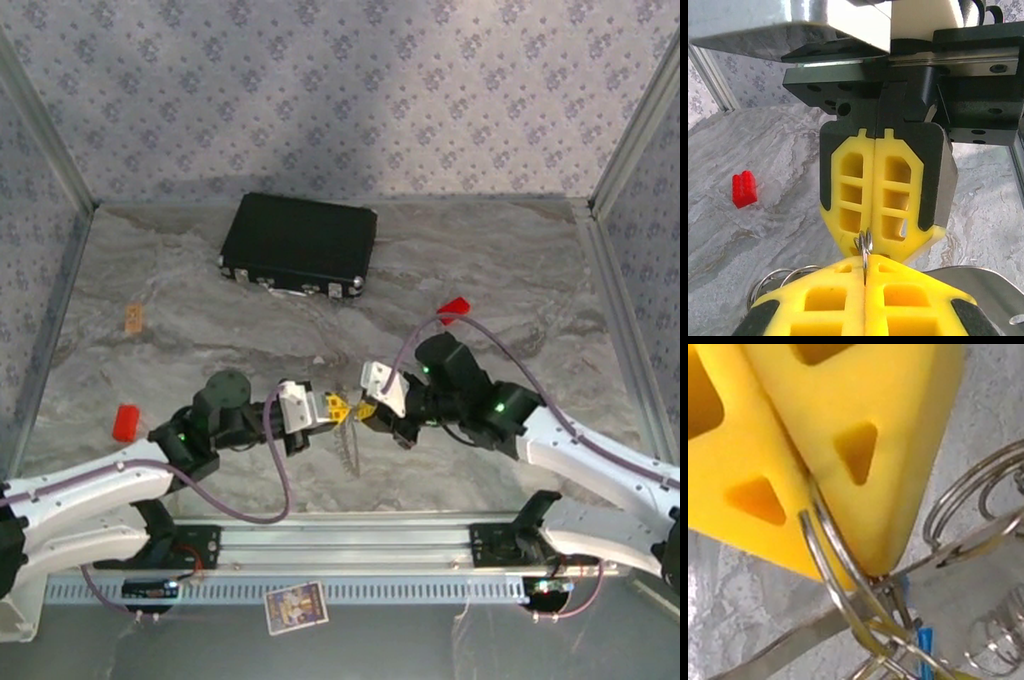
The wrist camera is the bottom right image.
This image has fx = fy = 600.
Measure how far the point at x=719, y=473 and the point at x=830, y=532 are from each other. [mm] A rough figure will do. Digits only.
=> 13
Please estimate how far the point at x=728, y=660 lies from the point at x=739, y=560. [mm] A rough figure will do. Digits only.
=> 45
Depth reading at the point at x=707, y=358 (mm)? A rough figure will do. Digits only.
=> 63
